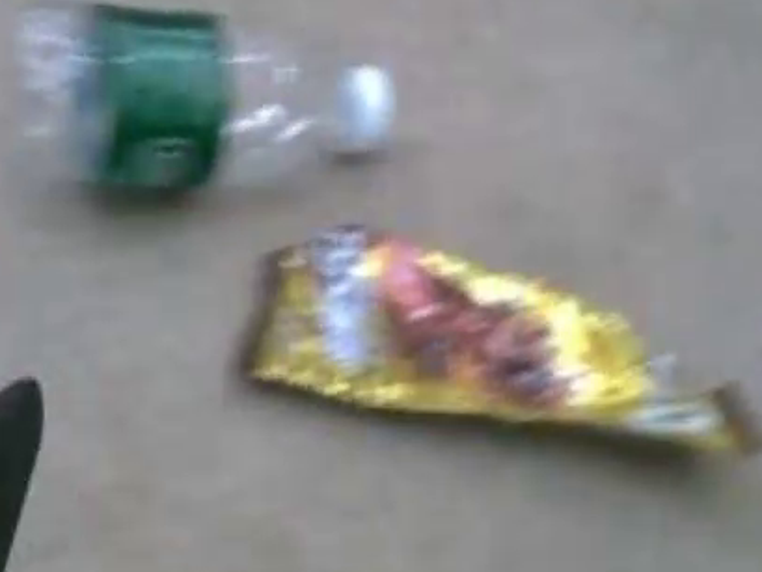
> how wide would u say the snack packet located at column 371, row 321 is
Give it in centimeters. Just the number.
6.0
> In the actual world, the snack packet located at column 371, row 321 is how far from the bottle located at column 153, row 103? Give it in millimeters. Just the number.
112
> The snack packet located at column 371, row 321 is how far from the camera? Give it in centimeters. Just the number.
37.9
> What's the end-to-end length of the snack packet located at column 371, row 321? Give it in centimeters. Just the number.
20.4
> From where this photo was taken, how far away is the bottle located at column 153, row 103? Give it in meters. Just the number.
0.377
